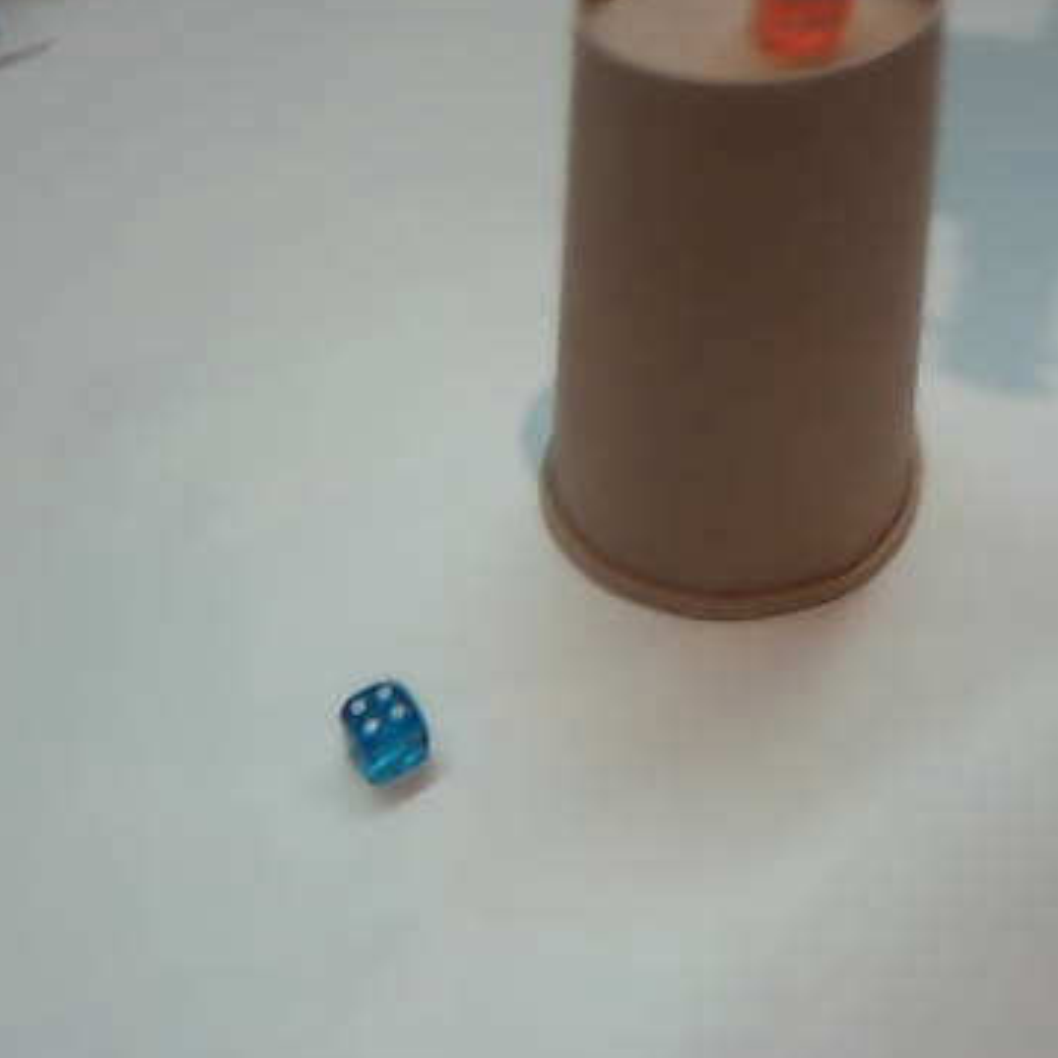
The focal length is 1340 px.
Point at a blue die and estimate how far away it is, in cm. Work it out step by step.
Pixel: (388, 743)
Endpoints: (363, 689), (406, 773)
Apparent span = √((406 − 363)² + (773 − 689)²) = 94 px
Physical span ≈ 1.6 cm
Depth = focal length × physical span / apparent span = 1340 × 1.6 / 94 = 22.8 cm
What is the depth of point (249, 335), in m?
0.307
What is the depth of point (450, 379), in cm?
29.1
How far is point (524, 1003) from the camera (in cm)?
19.7
